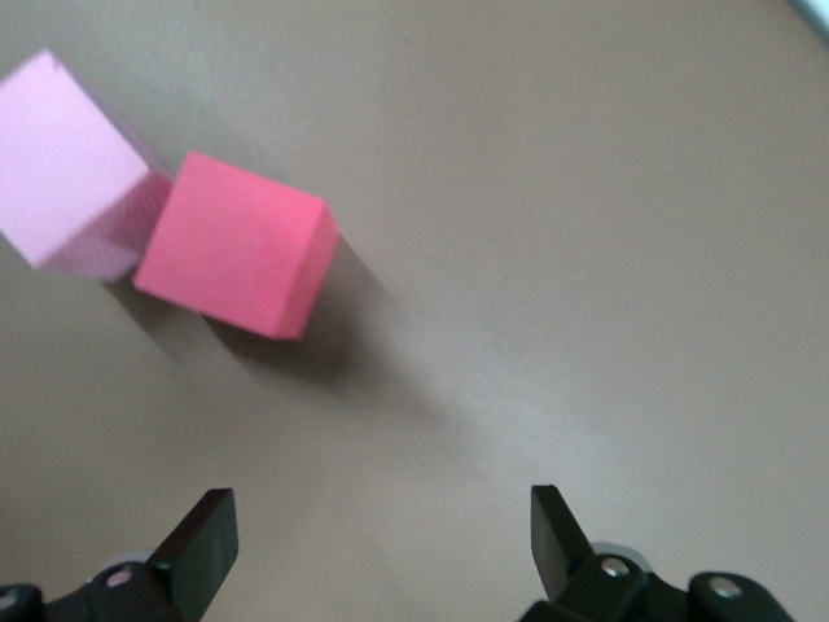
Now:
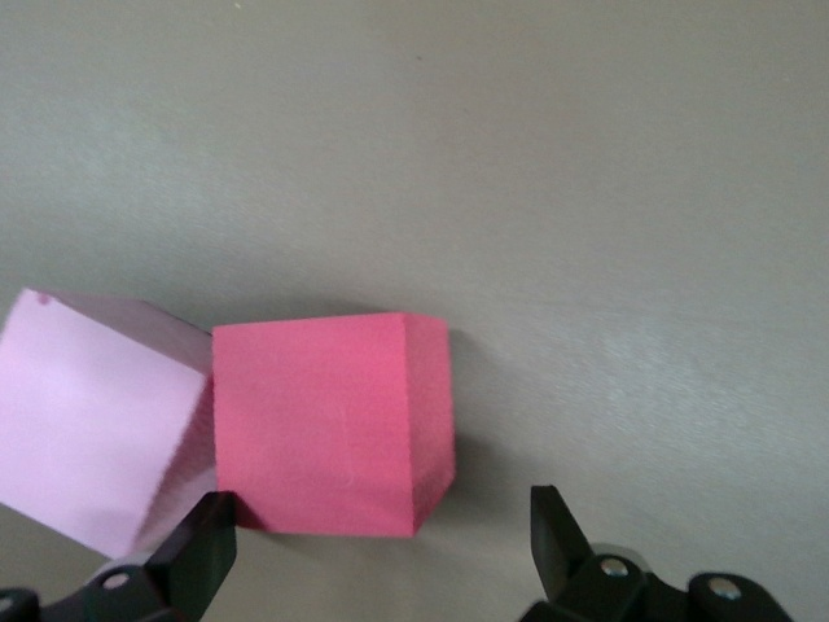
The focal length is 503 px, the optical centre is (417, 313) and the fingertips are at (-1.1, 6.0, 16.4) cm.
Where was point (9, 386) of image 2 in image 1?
[3, 112]
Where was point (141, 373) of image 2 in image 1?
[105, 147]
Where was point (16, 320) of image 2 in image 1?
[29, 71]
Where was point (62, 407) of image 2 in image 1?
[36, 142]
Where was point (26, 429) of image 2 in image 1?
[2, 147]
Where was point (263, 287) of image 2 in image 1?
[221, 148]
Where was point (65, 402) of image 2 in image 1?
[40, 140]
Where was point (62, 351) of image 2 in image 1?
[53, 106]
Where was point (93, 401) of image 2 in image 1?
[60, 150]
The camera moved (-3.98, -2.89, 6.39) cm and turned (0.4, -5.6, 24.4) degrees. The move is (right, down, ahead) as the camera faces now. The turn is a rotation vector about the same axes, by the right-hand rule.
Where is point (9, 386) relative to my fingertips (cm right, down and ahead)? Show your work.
Same point in image 1: (3, 112)
Lens distortion: small
Without the rotation = (3, 112) rotated by (-0.4, 5.6, -24.4) degrees = (39, 295)
Shift in y = 295 - 386 = -91 px
Pixels from centre = 295 - 313 = -18 px
Depth = (focal length × move down - pixels from centre × move ahead) / shift = (503 × (-2.89) - (-18) × 6.39) / (-91) = (-1453.67 - (-115.02)) / (-91) = -1338.65 / (-91) = 14.7 cm
Right of the camera ≈ -12.1 cm
Down from the camera ≈ 2.2 cm
From the fingertips = (right, down, depth) - fingertips = (-12.1, 2.2, 14.7) - (-1.1, 6.0, 16.4) = (-11.0, -3.8, -1.7) cm
Between the fingers? no
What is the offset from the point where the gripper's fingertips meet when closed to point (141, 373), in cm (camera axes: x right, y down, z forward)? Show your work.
Same point in image 1: (105, 147)
Lens distortion: small
Without the rotation = (105, 147) rotated by (-0.4, 5.6, -24.4) degrees = (132, 285)
Shift in y = 285 - 373 = -88 px
Pixels from centre = 285 - 313 = -28 px
Depth = (focal length × move down - pixels from centre × move ahead) / shift = (503 × (-2.89) - (-28) × 6.39) / (-88) = (-1453.67 - (-178.92)) / (-88) = -1274.75 / (-88) = 14.5 cm
Right of the camera = (x - centre x) × depth / focal length = (141 - 417) × 14.5 / 503 = -8.0 cm
Down from the camera = (y - centre y) × depth / focal length = (373 - 313) × 14.5 / 503 = 1.7 cm
From the fingertips = (right, down, depth) - fingertips = (-8.0, 1.7, 14.5) - (-1.1, 6.0, 16.4) = (-6.9, -4.3, -1.9) cm
Between the fingers? no
